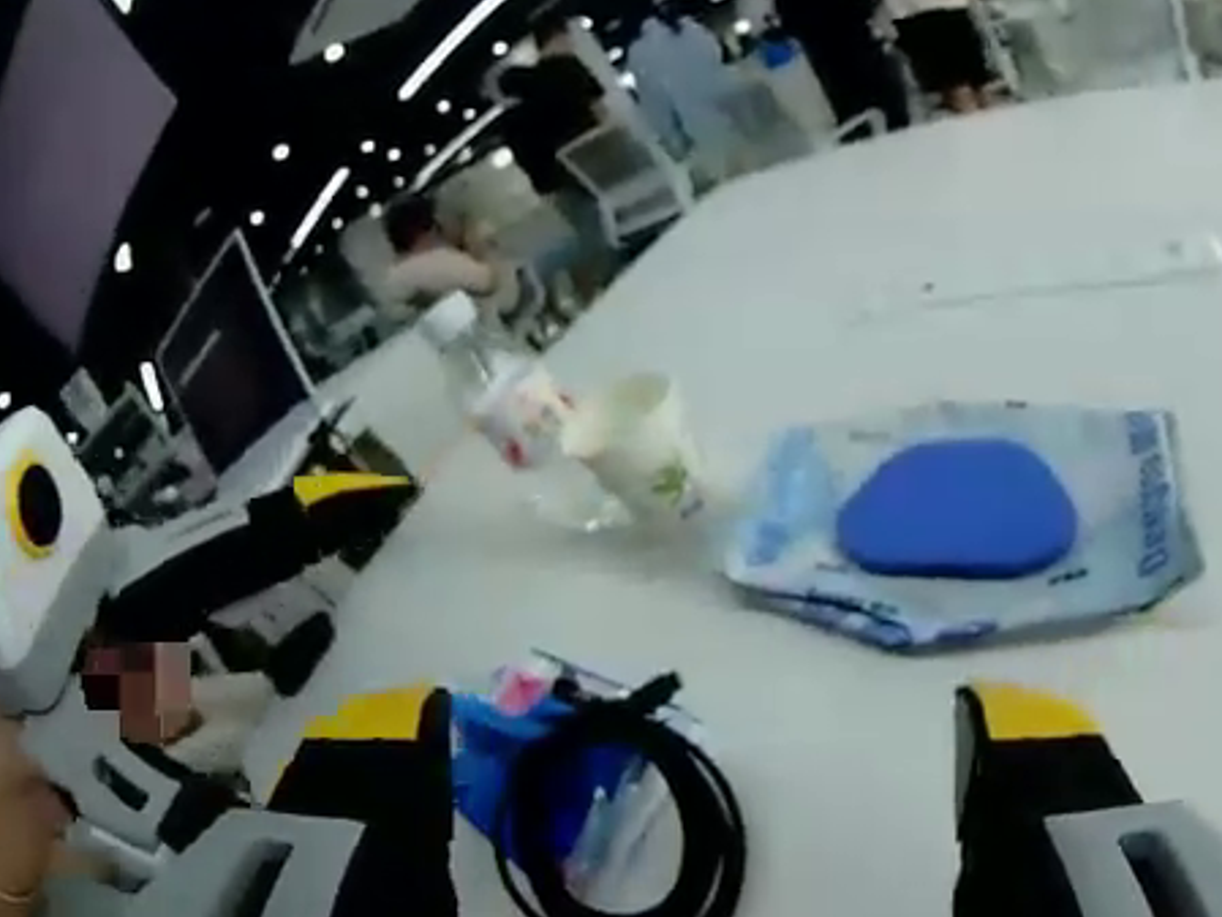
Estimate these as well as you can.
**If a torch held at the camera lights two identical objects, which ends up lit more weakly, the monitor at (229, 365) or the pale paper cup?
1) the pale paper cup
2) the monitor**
2

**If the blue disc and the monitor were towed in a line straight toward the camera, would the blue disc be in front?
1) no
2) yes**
2

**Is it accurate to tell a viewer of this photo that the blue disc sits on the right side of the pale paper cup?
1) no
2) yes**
2

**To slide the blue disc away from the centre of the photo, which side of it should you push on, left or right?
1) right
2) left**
2

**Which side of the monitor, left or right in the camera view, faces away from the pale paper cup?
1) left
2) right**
1

